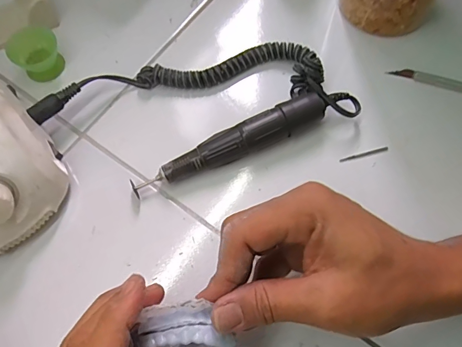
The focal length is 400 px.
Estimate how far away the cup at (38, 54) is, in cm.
36.3
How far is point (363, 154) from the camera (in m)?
0.341
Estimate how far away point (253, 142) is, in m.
0.321
